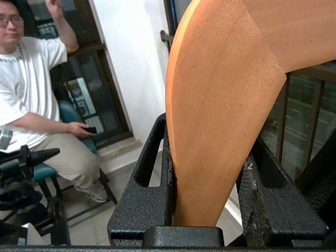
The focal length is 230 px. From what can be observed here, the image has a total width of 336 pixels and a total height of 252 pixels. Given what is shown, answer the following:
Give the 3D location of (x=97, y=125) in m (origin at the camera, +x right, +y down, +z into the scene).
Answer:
(-0.563, -0.006, 1.891)

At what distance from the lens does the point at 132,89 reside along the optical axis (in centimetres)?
182.0

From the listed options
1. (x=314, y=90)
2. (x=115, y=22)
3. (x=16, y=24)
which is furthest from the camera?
(x=115, y=22)

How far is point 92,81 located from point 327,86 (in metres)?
1.518

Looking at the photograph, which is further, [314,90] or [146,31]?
[146,31]

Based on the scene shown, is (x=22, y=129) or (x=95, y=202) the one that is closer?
(x=22, y=129)

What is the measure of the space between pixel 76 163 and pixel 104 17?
943mm

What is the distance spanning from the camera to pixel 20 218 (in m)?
0.659

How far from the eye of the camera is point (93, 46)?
1.509 m

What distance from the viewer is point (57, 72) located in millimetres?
1571

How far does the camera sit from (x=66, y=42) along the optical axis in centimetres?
133.1

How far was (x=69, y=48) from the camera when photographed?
1.376 metres

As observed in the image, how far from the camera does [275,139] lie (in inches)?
36.51

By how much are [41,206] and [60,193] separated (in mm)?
1139

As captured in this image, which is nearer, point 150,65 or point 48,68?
point 48,68

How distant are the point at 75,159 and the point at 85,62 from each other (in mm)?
742

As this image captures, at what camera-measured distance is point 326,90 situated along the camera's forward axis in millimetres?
640

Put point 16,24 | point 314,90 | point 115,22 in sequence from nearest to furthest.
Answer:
point 314,90, point 16,24, point 115,22

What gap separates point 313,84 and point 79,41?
53.59 inches

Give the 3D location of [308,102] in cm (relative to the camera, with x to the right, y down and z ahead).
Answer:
(46.0, -7.6, 71.0)

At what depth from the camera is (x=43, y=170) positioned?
1.273 metres

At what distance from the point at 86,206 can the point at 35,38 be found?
3.701 feet

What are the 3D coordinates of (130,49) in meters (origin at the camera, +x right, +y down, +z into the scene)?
(-0.261, -0.549, 1.660)
